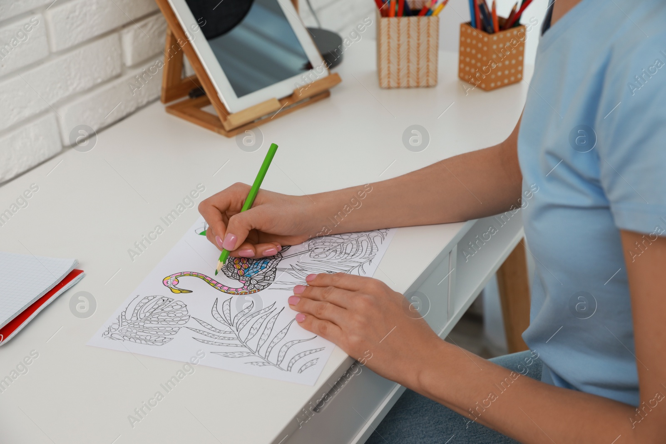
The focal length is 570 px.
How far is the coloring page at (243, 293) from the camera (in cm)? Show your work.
Edges: (90, 343), (393, 230)
True span across the line of sight ≈ 36.0 cm
Span in the image = √((393 − 90)² + (343 − 230)²) = 323 px
Distance = focal length × true span / span in the image = 570 × 36.0 / 323 = 63.5 cm
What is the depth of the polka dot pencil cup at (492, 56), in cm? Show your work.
Edges: (485, 32), (485, 90)
True span across the line of sight ≈ 11.3 cm
Span in the image = 90 − 32 = 58 px
Distance = focal length × true span / span in the image = 570 × 11.3 / 58 = 111.1 cm
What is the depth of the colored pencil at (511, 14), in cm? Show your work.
Edges: (517, 2), (503, 30)
True span across the line of sight ≈ 6.0 cm
Span in the image = √((517 − 503)² + (30 − 2)²) = 31 px
Distance = focal length × true span / span in the image = 570 × 6.0 / 31 = 110.3 cm
